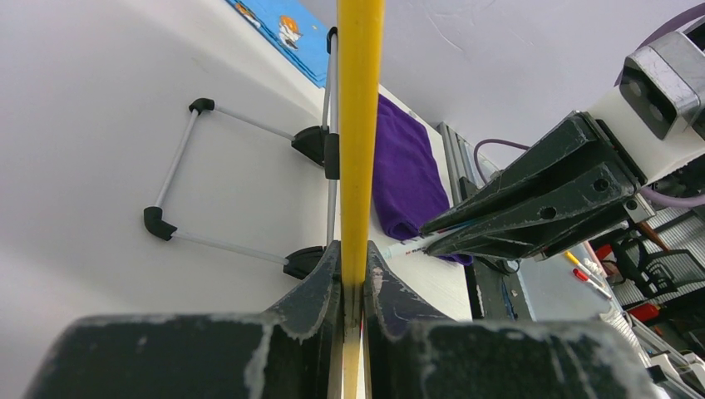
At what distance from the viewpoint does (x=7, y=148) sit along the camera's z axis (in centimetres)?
20.5

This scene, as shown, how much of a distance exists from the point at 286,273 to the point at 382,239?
136 millimetres

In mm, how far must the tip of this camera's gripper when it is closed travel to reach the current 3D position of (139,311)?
138

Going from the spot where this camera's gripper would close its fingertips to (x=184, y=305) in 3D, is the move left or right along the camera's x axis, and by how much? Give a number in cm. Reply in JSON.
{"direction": "left", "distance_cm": 10.4}

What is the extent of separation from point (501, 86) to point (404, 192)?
45.5 cm

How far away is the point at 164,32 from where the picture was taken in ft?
1.184

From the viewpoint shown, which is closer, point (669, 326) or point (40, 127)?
point (40, 127)

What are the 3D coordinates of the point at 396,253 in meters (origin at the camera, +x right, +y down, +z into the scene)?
(0.026, 0.036, 0.245)

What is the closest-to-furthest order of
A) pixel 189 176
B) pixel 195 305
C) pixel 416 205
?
pixel 195 305 → pixel 189 176 → pixel 416 205

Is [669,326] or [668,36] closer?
[668,36]

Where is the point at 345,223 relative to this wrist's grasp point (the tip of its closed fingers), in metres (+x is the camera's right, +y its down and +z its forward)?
(-0.001, -0.013, -0.062)

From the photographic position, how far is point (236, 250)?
0.838 feet

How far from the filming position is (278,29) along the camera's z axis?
518 mm

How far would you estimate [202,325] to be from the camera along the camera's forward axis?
0.111 ft

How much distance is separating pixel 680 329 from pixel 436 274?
3.943m

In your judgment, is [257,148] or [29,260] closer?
[29,260]

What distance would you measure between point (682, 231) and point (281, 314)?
4693mm

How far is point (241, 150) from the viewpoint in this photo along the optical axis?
333 millimetres

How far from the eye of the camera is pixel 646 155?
204 millimetres

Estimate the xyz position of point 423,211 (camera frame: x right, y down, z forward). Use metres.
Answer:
(0.082, 0.014, 0.452)

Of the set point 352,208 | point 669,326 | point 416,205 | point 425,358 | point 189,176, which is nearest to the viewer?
point 425,358

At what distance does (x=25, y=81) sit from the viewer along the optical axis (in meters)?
0.236

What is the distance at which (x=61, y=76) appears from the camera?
25.6 centimetres

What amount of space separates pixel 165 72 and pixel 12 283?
0.725 ft

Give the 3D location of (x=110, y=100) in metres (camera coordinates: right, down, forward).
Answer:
(-0.188, -0.076, 0.270)

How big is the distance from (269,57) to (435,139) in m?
0.367

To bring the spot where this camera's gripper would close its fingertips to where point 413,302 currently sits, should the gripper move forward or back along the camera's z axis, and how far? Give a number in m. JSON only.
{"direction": "back", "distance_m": 0.067}
